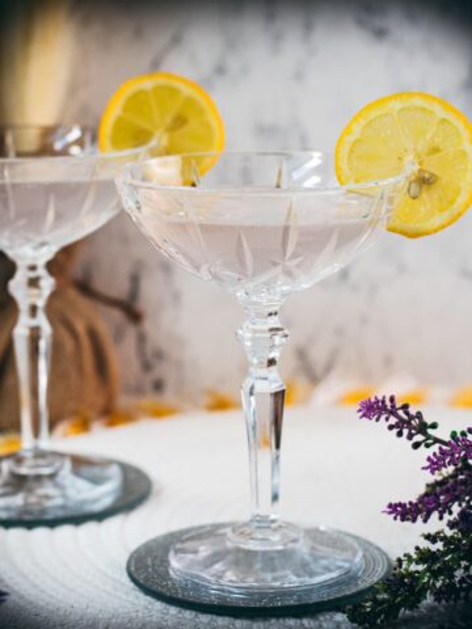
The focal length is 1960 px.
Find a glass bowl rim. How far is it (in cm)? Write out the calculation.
Position in the image: (251, 191)
Opposite edges: (119, 173), (405, 178)
Span in the image = sqrt((405 - 119)^2 + (178 - 173)^2) = 286 px
Physical span ≈ 10.4 cm
Distance from the camera = focal length * physical span / span in the image = 1960 * 10.4 / 286 = 71.3 cm
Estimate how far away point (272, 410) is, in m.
0.718
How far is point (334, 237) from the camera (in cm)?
68.1
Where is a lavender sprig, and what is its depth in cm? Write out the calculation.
Position in the image: (401, 421)
Opposite edges: (362, 401), (447, 444)
Span in the image = sqrt((447 - 362)^2 + (444 - 401)^2) = 95 px
Physical span ≈ 3.2 cm
Distance from the camera = focal length * physical span / span in the image = 1960 * 3.2 / 95 = 66.0 cm
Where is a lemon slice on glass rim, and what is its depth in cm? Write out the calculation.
Position in the image: (163, 118)
Opposite edges: (105, 110), (223, 126)
Span in the image = sqrt((223 - 105)^2 + (126 - 110)^2) = 119 px
Physical span ≈ 5.0 cm
Distance from the camera = focal length * physical span / span in the image = 1960 * 5.0 / 119 = 82.4 cm
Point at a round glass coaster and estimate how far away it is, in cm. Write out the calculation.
Position in the image: (256, 570)
Opposite edges: (127, 570), (387, 573)
Span in the image = sqrt((387 - 127)^2 + (573 - 570)^2) = 260 px
Physical span ≈ 9.5 cm
Distance from the camera = focal length * physical span / span in the image = 1960 * 9.5 / 260 = 71.6 cm
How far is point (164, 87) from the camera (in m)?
0.821
